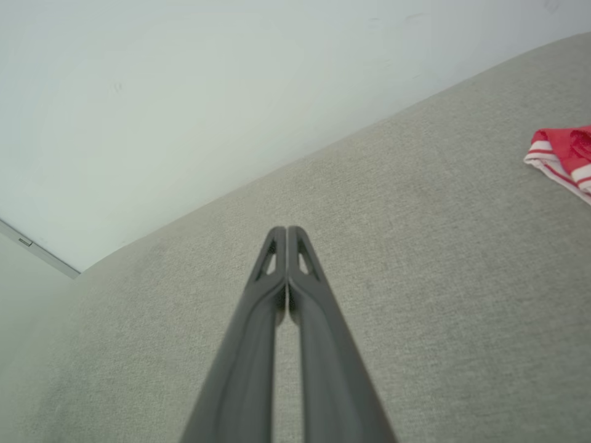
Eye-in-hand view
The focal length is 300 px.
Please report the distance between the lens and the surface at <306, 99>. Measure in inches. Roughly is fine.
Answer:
24
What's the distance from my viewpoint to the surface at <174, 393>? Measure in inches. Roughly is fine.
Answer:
11
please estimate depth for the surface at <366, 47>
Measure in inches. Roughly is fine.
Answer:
21
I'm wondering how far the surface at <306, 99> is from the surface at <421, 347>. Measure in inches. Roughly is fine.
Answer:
21
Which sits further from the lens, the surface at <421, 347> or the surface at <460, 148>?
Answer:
surface at <460, 148>
